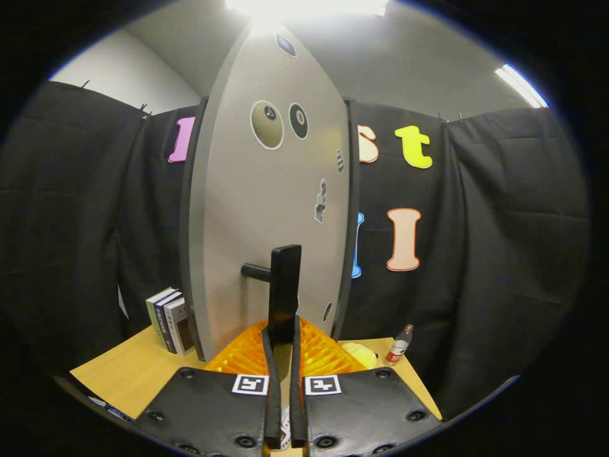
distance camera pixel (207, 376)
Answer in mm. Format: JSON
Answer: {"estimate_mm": 58}
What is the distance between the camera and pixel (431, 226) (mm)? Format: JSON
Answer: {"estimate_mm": 789}
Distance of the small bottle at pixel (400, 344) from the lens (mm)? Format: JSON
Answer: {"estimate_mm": 523}
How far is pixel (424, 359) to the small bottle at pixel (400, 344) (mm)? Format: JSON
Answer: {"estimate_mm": 508}
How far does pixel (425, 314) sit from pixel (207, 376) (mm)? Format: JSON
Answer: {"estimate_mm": 992}
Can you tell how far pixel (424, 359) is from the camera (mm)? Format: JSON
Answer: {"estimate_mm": 730}
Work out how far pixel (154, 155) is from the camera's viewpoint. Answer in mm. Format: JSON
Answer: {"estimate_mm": 757}
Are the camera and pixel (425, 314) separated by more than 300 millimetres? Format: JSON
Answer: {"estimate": true}
